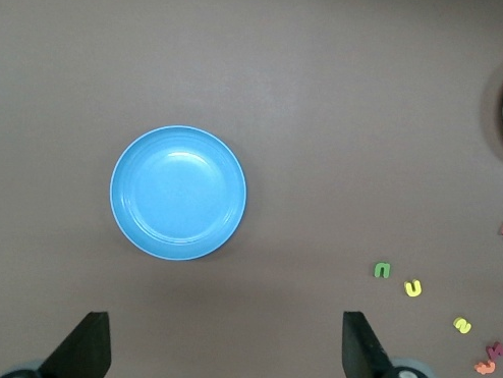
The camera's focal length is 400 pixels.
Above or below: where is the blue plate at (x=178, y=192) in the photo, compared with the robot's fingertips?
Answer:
above
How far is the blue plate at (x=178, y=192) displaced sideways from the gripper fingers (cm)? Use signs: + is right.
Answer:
-10.2
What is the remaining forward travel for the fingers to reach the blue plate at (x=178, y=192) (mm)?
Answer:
433
